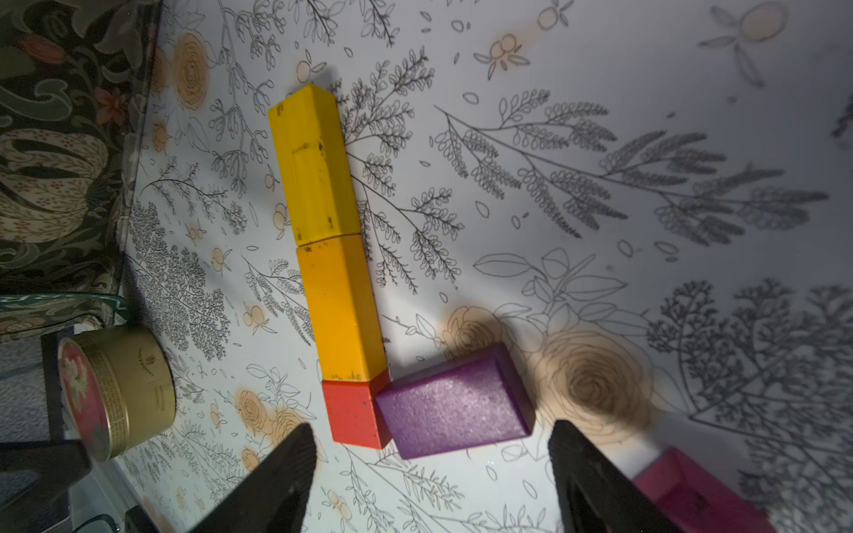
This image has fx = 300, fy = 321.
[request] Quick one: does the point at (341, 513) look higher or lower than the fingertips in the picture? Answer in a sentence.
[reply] In the picture, the point at (341, 513) appears lower than the fingertips.
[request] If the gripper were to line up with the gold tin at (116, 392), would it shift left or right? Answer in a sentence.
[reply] To line up with the gold tin at (116, 392), the gripper must shift left.
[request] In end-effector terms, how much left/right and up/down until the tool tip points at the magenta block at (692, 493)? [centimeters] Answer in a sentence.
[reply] Before approaching the magenta block at (692, 493), the arm must first move 7.2 cm to the right and 0.1 cm down.
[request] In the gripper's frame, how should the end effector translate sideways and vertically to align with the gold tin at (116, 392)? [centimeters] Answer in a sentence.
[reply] The sideways and vertical offset from the gripper's axis to the gold tin at (116, 392) is 23.5 cm to the left and 8.8 cm down.
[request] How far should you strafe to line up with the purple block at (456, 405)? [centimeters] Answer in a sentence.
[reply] Compared with the fingertips, the purple block at (456, 405) sits off to the side by 0.9 cm to the right.
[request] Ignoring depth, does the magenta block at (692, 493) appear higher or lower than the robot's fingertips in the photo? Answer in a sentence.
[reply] The magenta block at (692, 493) is lower in the photo.
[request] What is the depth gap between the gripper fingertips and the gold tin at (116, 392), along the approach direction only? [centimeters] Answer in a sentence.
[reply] To be level with the gold tin at (116, 392), the gripper must still advance 9.5 cm.
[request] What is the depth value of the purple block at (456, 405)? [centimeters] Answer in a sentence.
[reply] The purple block at (456, 405) is at a depth of 11.3 cm.
